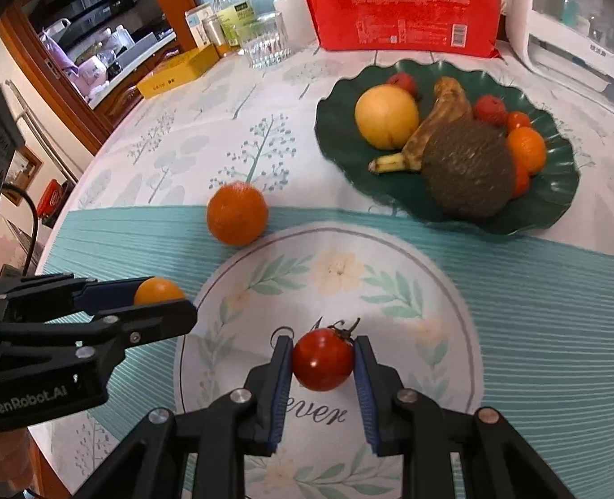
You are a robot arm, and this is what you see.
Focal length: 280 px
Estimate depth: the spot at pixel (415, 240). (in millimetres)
173 millimetres
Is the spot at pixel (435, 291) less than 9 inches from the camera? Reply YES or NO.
YES
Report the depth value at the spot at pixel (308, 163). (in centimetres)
23.1 centimetres
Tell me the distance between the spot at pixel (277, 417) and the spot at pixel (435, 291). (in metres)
0.123 metres
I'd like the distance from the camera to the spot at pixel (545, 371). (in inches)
4.3 inches
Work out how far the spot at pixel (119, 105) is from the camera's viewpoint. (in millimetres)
1028 millimetres
